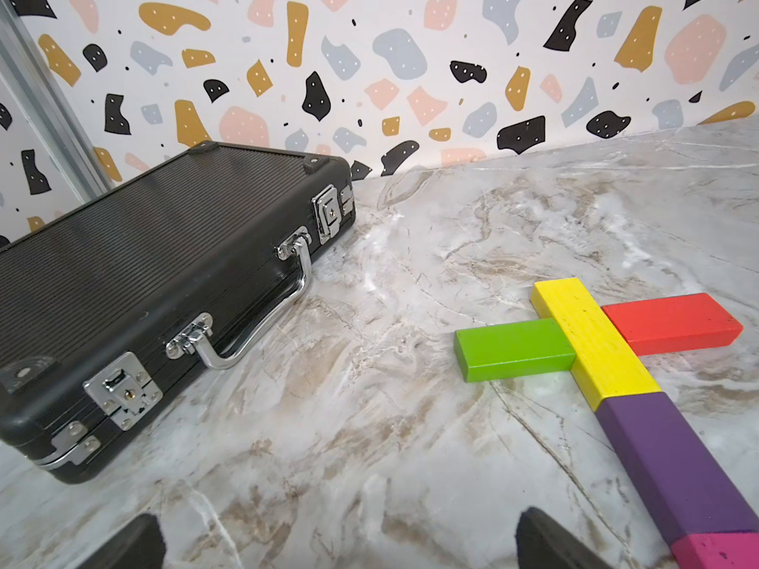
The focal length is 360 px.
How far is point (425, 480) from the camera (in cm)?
17.9
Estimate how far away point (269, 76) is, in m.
0.395
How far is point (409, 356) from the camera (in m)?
0.233
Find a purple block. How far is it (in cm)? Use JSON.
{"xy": [690, 495], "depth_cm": 14.5}
